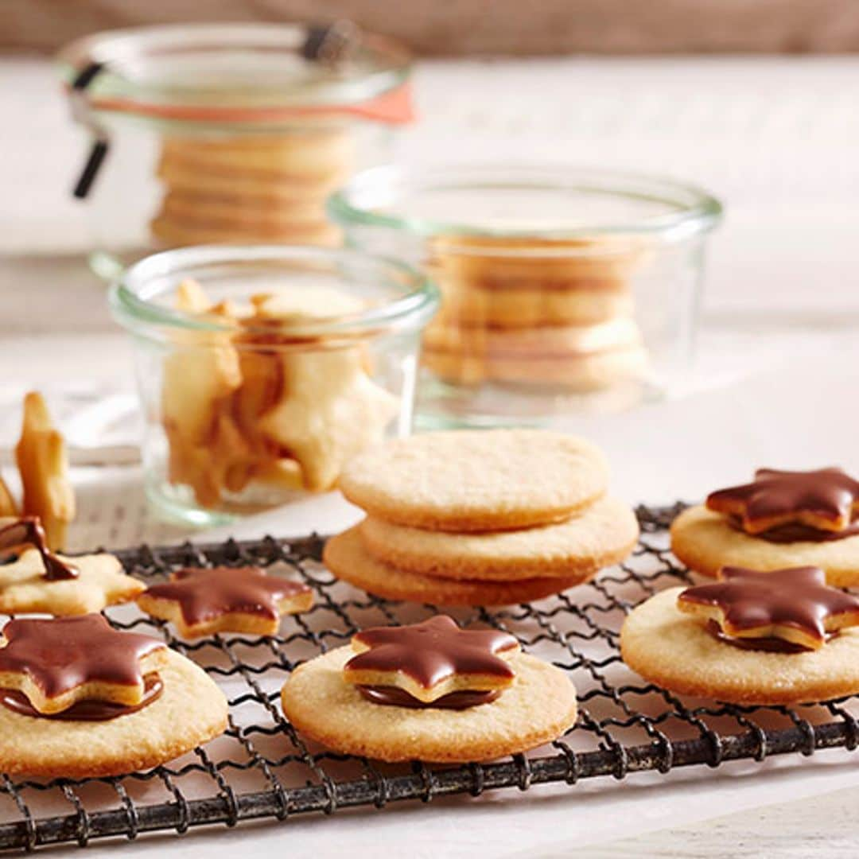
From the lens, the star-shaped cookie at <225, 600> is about 24 inches away.
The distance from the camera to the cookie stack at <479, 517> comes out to 25 inches.
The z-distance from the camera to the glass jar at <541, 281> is 31 inches.
